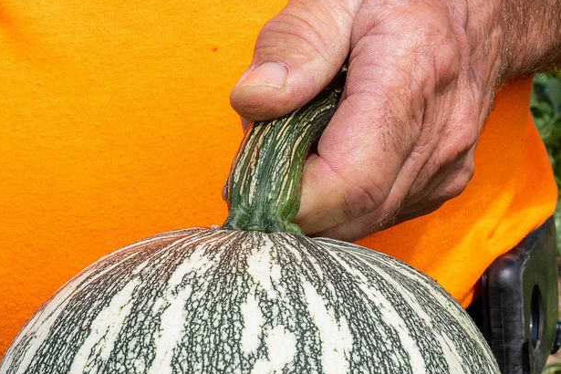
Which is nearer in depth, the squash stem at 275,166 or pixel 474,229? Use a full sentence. Comparing the squash stem at 275,166 with pixel 474,229, the nearer to the camera is the squash stem at 275,166.
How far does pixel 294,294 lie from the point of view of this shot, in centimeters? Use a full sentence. Measured from the camera, pixel 294,294 is 49.0 centimeters away.
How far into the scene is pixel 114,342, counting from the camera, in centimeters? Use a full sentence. The distance between the lens and pixel 114,342 is 48.9 centimeters.
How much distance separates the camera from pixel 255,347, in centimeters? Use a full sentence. The camera is separated from pixel 255,347 by 47.7 centimeters.
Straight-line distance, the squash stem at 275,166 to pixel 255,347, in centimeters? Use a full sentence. Measured in 3D, the distance from the squash stem at 275,166 to pixel 255,347 is 8.4 centimeters.
